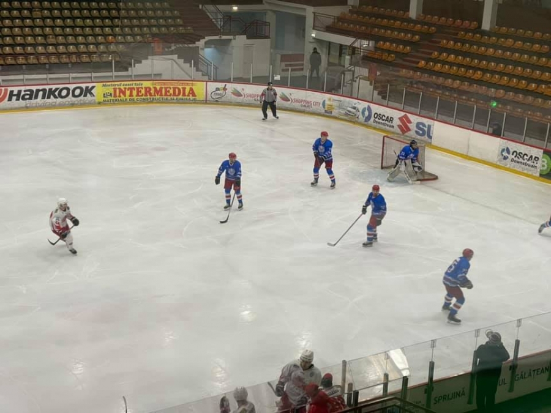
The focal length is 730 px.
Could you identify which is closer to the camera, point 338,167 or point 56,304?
point 56,304

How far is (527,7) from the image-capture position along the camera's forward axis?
25.8 m

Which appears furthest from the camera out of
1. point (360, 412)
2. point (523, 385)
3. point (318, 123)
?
point (318, 123)

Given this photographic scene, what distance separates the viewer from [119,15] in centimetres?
2864

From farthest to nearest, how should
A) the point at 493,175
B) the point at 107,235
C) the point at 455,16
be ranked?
the point at 455,16 → the point at 493,175 → the point at 107,235

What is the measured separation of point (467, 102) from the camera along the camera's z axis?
791 inches

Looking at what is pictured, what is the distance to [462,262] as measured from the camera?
10.3 meters

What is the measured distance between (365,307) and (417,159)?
674 centimetres

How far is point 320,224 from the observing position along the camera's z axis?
14305 millimetres

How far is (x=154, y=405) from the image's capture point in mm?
8516

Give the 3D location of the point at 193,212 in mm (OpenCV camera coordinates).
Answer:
(-1631, 122, 14664)

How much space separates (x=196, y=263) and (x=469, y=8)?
19340 millimetres

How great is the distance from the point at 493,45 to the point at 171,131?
464 inches

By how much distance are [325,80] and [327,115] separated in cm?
124

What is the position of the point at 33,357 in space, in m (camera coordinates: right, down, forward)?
(-3.09, 1.93, 9.40)

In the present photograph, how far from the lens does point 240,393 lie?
6.60m

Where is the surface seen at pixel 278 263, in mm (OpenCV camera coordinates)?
(47, 965, 12453)

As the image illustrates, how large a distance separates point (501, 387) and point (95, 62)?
19118 mm

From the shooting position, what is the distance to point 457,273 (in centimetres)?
1036

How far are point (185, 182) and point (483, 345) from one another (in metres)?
9.86

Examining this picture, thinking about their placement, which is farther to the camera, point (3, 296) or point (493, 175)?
point (493, 175)

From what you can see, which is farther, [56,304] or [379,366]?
[56,304]

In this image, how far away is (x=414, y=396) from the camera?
7.61m
